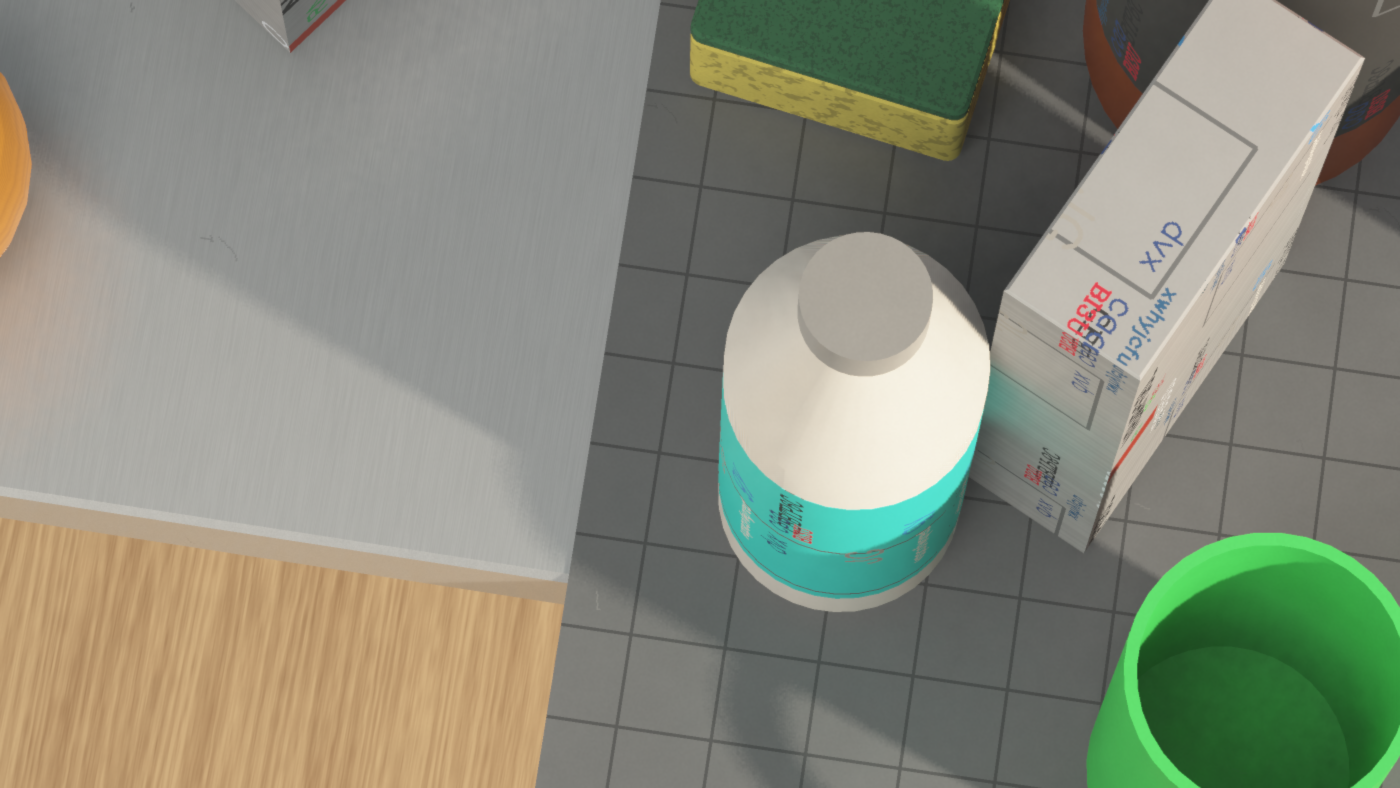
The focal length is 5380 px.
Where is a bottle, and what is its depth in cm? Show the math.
Position in the image: (849, 420)
Opposite edges: (722, 403), (976, 439)
Span in pixels = sqrt((976 - 722)^2 + (439 - 403)^2) = 257 px
Physical span: about 6.0 cm
Depth = focal length * physical span / span in pixels = 5380 * 6.0 / 257 = 125.6 cm
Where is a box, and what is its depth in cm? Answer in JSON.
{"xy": [1157, 261], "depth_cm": 121.5}
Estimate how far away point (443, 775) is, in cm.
211.8
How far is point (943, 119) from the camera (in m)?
1.363
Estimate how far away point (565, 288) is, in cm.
138.6
